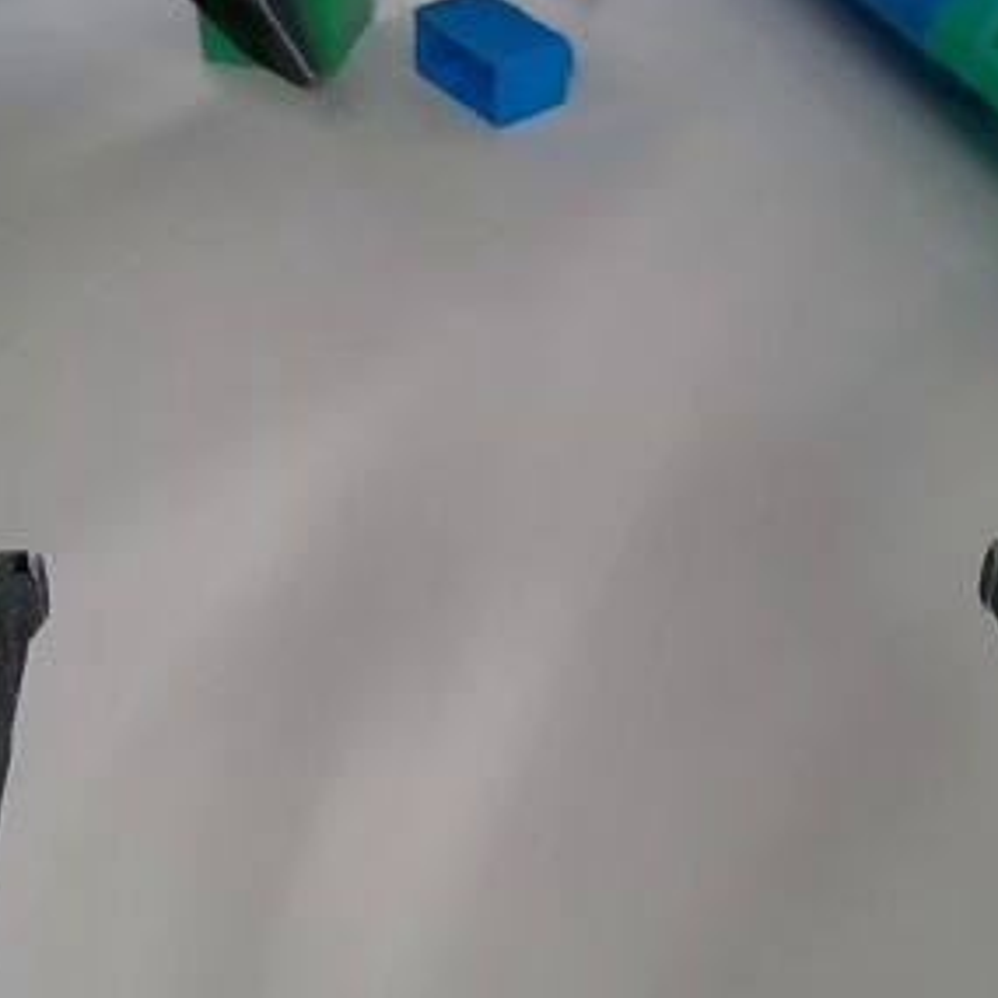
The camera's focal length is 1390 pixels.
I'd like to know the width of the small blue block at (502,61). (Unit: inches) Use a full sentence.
The small blue block at (502,61) is roughly 0.9 in across.
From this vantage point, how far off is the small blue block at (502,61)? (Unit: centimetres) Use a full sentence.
In this image, the depth of the small blue block at (502,61) is roughly 27.6 cm.
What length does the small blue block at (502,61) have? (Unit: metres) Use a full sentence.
Tip to tip, the small blue block at (502,61) measures about 0.036 m.
